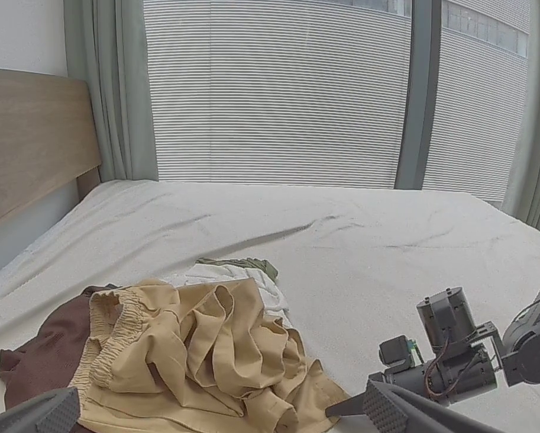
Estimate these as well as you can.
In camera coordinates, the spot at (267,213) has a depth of 104 cm.
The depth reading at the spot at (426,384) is 30 cm.
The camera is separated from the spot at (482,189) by 172 cm.
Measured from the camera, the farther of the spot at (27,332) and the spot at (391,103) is the spot at (391,103).
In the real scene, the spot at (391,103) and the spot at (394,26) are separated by 41 cm, point to point.
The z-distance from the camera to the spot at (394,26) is 147 cm.
